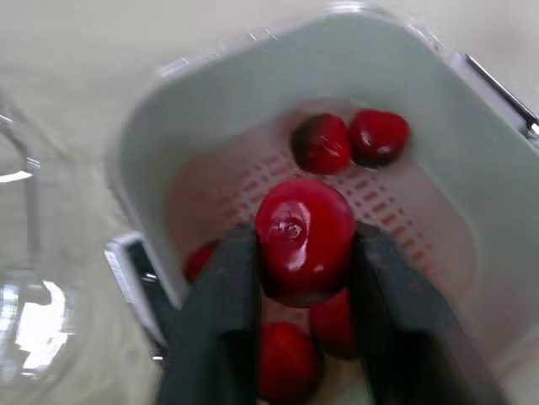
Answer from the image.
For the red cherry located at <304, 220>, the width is 23 mm.
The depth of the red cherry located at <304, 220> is 81 mm.
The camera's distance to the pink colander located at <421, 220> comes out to 175 mm.
